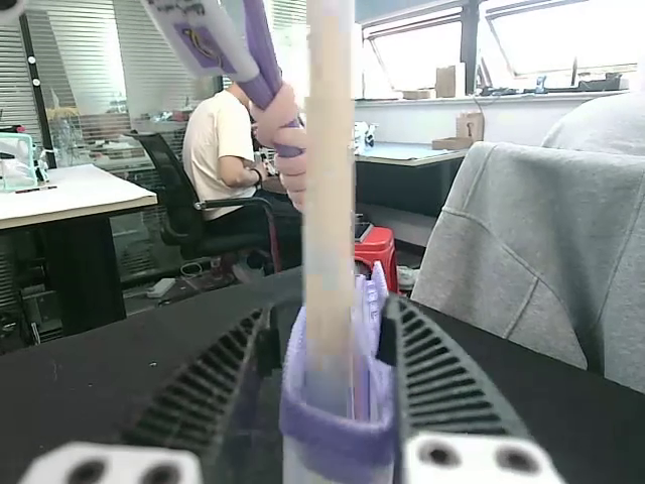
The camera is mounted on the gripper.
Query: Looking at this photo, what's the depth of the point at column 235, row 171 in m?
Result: 1.7
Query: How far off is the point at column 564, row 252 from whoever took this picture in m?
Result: 0.5
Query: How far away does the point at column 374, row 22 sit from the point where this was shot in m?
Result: 3.1
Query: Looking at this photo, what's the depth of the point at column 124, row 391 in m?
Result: 0.5
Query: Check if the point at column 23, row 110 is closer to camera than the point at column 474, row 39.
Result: Yep.
